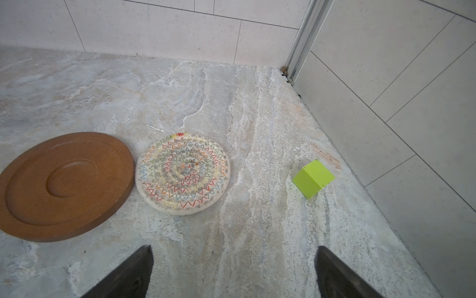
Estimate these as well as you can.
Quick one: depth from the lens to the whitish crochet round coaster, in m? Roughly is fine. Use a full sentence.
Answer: The camera is separated from the whitish crochet round coaster by 0.20 m.
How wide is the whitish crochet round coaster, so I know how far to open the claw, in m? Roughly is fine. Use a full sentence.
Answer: The whitish crochet round coaster is approximately 0.11 m in width.
